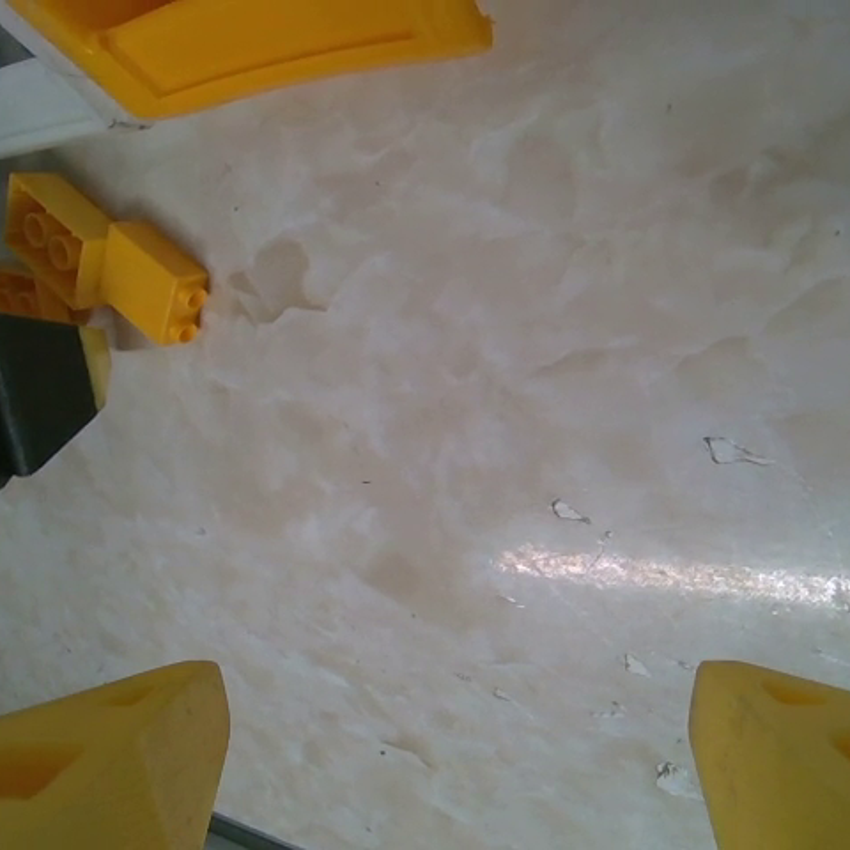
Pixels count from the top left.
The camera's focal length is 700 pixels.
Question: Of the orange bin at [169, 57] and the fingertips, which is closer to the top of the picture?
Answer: The orange bin at [169, 57].

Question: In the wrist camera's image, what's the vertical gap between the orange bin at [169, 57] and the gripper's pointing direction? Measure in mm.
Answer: Up 82mm.

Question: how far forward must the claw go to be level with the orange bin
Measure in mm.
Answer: 140mm.

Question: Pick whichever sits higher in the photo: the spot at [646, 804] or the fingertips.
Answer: The fingertips.

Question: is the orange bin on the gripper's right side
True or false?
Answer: False.

